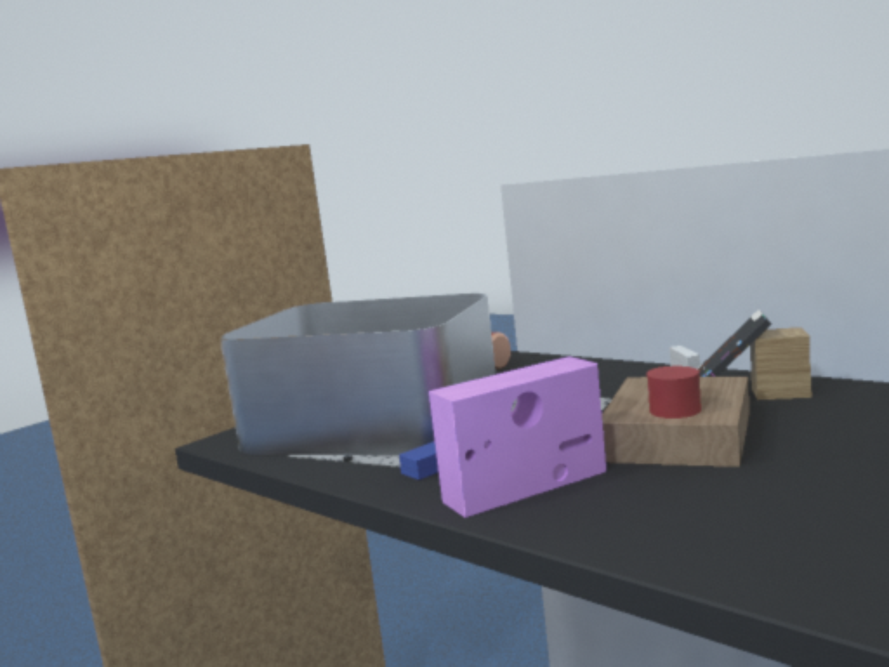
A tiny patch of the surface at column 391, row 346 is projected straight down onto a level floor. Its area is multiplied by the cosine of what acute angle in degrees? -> 90°
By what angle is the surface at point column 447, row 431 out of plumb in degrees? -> 1°
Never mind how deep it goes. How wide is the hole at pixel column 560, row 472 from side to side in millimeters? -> 16 mm
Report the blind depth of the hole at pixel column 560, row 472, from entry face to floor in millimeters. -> 4 mm
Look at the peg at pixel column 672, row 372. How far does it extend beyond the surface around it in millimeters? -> 38 mm
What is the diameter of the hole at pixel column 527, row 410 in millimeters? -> 32 mm
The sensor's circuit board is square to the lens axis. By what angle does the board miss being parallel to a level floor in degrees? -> 79°
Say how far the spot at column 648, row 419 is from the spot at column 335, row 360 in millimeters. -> 324 mm
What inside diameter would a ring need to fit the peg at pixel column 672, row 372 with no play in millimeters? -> 48 mm
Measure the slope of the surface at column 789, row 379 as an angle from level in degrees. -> 90°
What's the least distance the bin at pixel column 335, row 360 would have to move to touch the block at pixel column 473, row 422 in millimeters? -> 112 mm
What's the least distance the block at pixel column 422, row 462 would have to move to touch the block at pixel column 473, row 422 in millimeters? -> 61 mm
